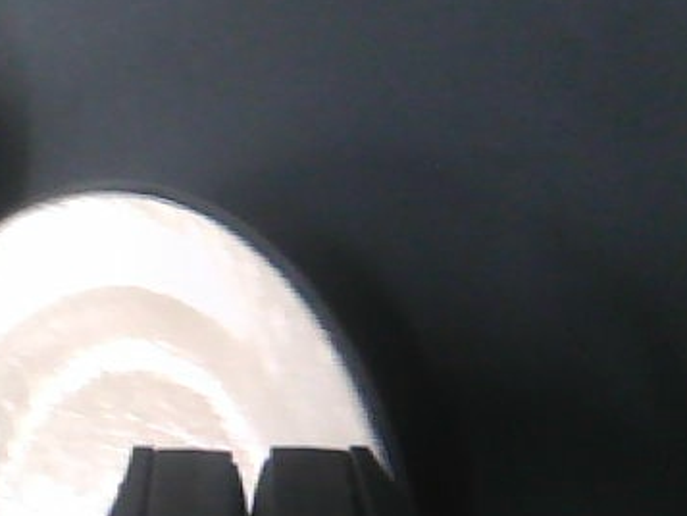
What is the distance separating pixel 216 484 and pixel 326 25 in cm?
21.2

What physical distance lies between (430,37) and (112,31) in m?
0.129

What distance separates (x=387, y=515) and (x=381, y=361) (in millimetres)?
165

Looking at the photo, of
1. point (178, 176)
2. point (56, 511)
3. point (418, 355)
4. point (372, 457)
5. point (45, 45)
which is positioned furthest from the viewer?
point (45, 45)

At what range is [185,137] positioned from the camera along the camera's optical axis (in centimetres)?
31.3

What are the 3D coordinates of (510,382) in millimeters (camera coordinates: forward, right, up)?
(242, 41, -31)

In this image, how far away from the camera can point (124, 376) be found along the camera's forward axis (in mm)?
265

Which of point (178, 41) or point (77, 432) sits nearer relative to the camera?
point (77, 432)

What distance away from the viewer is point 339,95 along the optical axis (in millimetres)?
283

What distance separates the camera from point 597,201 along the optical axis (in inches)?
9.39

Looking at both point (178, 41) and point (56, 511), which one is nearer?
point (56, 511)

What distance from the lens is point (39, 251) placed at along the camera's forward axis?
0.277 m

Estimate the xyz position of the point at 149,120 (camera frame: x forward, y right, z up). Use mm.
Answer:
(323, -67, 47)

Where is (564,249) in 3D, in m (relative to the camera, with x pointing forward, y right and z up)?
(0.241, 0.054, 0.002)

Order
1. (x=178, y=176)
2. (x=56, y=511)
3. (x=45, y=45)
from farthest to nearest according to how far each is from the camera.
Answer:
(x=45, y=45) → (x=178, y=176) → (x=56, y=511)

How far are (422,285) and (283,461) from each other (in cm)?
15.7

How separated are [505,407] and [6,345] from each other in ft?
0.498

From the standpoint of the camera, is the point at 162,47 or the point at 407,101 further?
the point at 162,47

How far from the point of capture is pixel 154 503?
96 mm

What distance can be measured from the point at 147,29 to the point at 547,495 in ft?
0.670

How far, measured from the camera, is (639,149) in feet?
0.771

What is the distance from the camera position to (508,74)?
25.6cm

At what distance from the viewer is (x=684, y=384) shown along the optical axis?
8.73 inches
